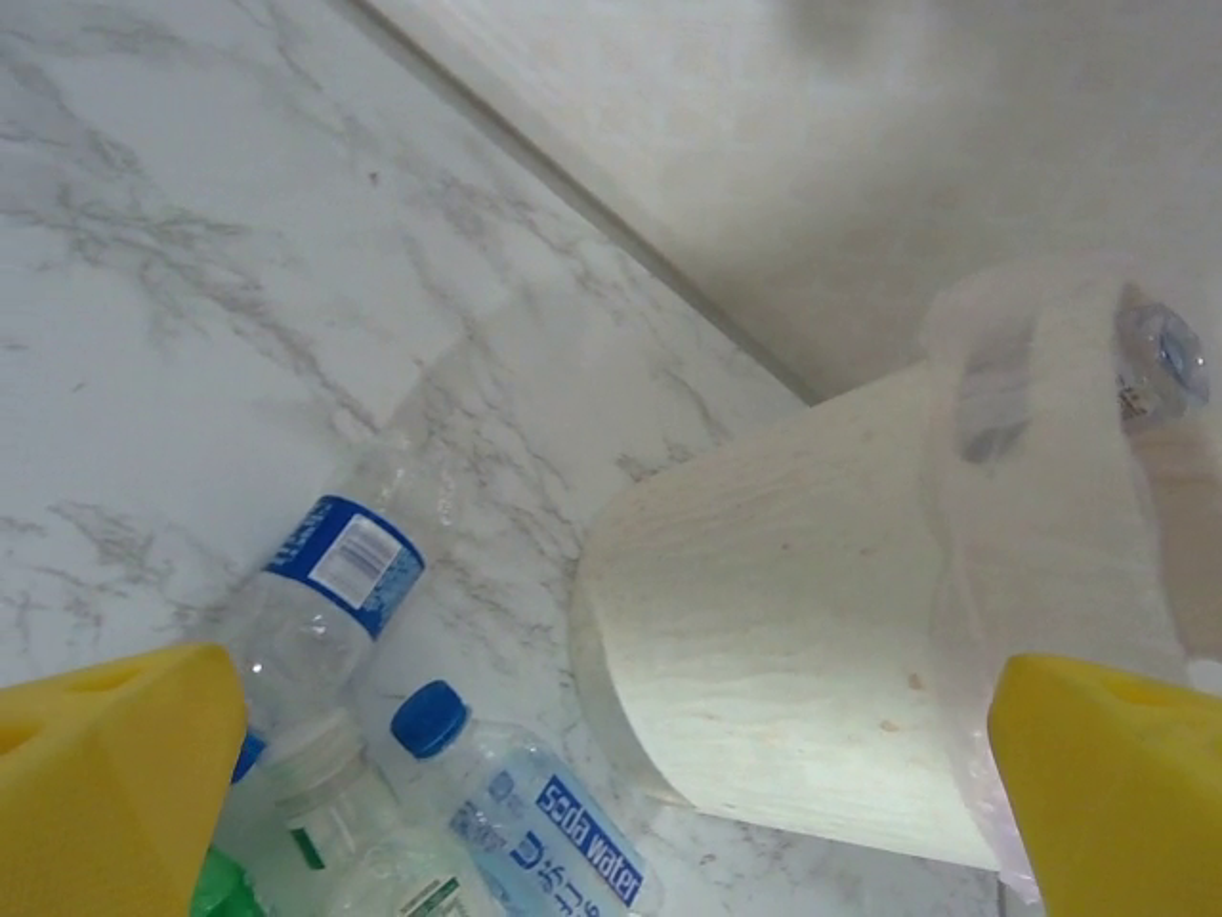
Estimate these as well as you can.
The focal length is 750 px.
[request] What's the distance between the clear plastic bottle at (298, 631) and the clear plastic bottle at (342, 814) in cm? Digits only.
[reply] 8
